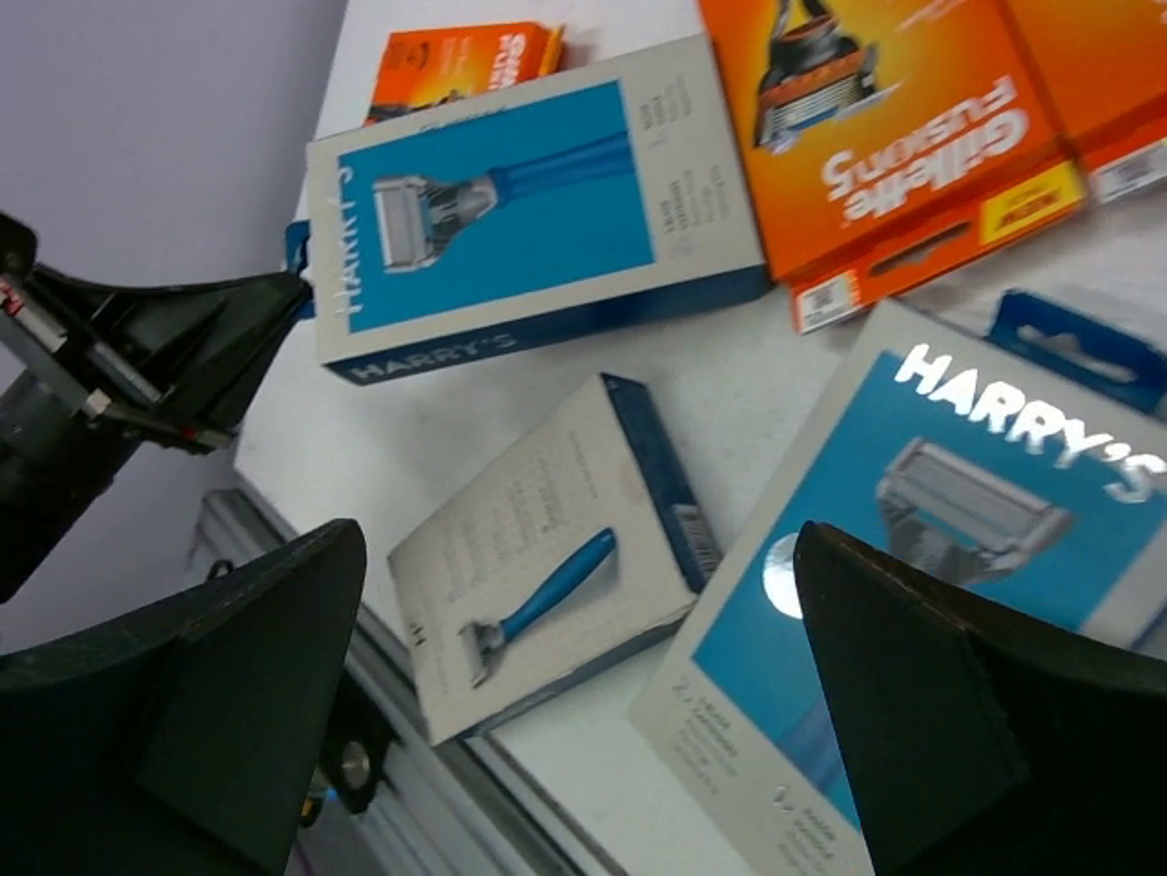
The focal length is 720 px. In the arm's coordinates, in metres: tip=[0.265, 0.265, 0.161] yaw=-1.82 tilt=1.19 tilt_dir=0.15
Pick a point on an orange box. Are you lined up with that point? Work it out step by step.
Orange box: at (905, 154)
Spot straight below the gripper: (835, 535)
Offset right in the image ≈ 0.028 m
Offset up in the image ≈ 0.130 m
Image right, in the arm's axes = (cos(yaw), sin(yaw)) = (cos(-1.82), sin(-1.82)) = (-0.247, -0.969)
Image up, in the arm's axes = (-sin(yaw), cos(yaw)) = (0.969, -0.247)
Move = offset right × image right + offset up × image up = 0.028 × (-0.247, -0.969) + 0.130 × (0.969, -0.247) = (0.119, -0.059) m
Goal = tip + move = (0.265, 0.265) + (0.119, -0.059) = (0.384, 0.206) m
Length of the move = √(0.119² + (-0.059)²) = 0.133 m
Lined up (within 0.02 m)? 0.133 ≥ 0.02, so no
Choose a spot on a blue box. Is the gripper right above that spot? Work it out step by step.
Blue box: at (569, 205)
Spot straight below the gripper: (835, 535)
Offset right in the image ≈ -0.095 m
Offset up in the image ≈ 0.139 m
Image right, in the arm's axes = (cos(yaw), sin(yaw)) = (cos(-1.82), sin(-1.82)) = (-0.247, -0.969)
Image up, in the arm's axes = (-sin(yaw), cos(yaw)) = (0.969, -0.247)
Move = offset right × image right + offset up × image up = -0.095 × (-0.247, -0.969) + 0.139 × (0.969, -0.247) = (0.158, 0.058) m
Goal = tip + move = (0.265, 0.265) + (0.158, 0.058) = (0.423, 0.323) m
Length of the move = √(0.158² + 0.058²) = 0.168 m
Lined up (within 0.02 m)? 0.168 ≥ 0.02, so no
